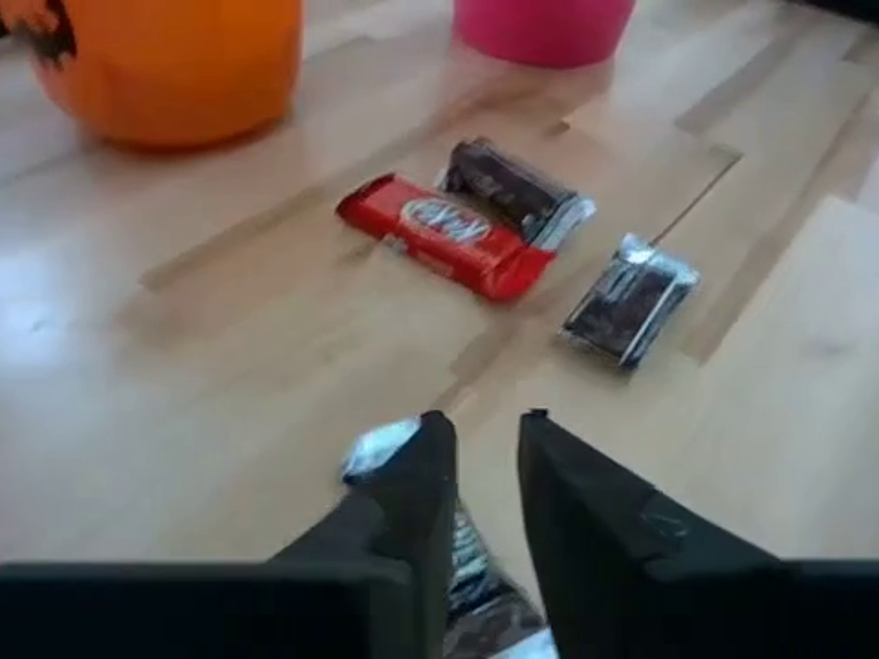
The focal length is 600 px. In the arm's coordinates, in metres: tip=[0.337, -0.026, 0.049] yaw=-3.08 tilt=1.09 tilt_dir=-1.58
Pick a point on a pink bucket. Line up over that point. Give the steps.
Pink bucket: pixel (544, 33)
Where the gripper would land: (444, 566)
Gap right in the image ≈ 0.061 m
Gap up in the image ≈ 0.306 m
Image right, in the arm's axes = (cos(yaw), sin(yaw)) = (cos(-3.08), sin(-3.08)) = (-0.998, -0.062)
Image up, in the arm's axes = (-sin(yaw), cos(yaw)) = (0.062, -0.998)
Move = gap right * image right + gap up * image up = 0.061 * (-0.998, -0.062) + 0.306 * (0.062, -0.998) = (-0.042, -0.309) m
New position = tip + move = (0.337, -0.026) + (-0.042, -0.309) = (0.295, -0.335) m
Distance to move = sqrt((-0.042)^2 + (-0.309)^2) = 0.312 m
Lined up already (within 0.02 m)? 0.312 >= 0.02, so no
